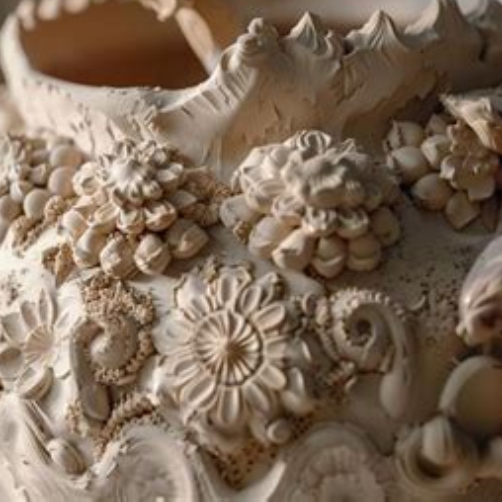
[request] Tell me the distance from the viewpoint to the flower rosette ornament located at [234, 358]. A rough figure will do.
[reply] approx. 550 mm
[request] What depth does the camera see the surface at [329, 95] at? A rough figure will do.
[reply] approx. 576 mm
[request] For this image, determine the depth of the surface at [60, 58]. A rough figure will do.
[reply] approx. 675 mm
